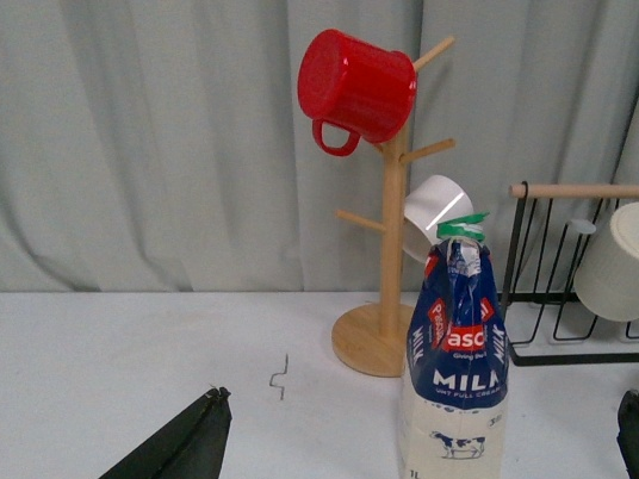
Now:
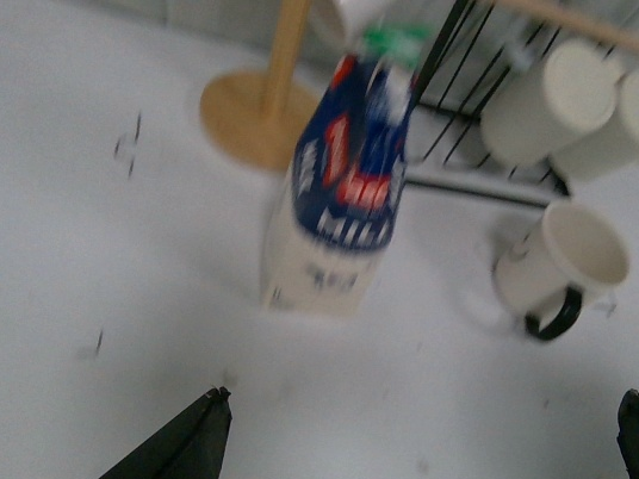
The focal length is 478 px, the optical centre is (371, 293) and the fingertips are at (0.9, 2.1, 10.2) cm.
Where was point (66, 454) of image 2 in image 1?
out of view
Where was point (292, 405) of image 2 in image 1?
out of view
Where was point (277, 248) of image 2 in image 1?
[406, 424]
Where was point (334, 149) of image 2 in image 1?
[437, 324]
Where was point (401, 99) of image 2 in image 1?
[474, 261]
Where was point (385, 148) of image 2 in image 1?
[470, 298]
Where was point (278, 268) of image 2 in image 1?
[410, 445]
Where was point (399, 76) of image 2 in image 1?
[470, 247]
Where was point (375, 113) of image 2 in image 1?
[457, 276]
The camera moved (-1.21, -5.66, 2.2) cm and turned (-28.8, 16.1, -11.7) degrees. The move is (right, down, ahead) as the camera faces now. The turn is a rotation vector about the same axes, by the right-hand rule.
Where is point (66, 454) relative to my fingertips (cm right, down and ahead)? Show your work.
Same point in image 1: out of view, so can't triangulate
Estimated depth ≈ 27.8 cm
Right of the camera ≈ -18.0 cm
Down from the camera ≈ 9.5 cm
From the fingertips = (right, down, depth) - fingertips = (-18.0, 9.5, 27.8) - (0.9, 2.1, 10.2) = (-18.9, 7.4, 17.6) cm
Between the fingers? no
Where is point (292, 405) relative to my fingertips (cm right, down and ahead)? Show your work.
Same point in image 1: out of view, so can't triangulate
Estimated depth ≈ 34.0 cm
Right of the camera = (x - centre x) * depth / focal length = (292 - 371) * 34.0 / 478 = -5.6 cm
Down from the camera = (y - centre y) * depth / focal length = (405 - 293) * 34.0 / 478 = 8.0 cm
From the fingertips = (right, down, depth) - fingertips = (-5.6, 8.0, 34.0) - (0.9, 2.1, 10.2) = (-6.5, 5.9, 23.8) cm
Between the fingers? no
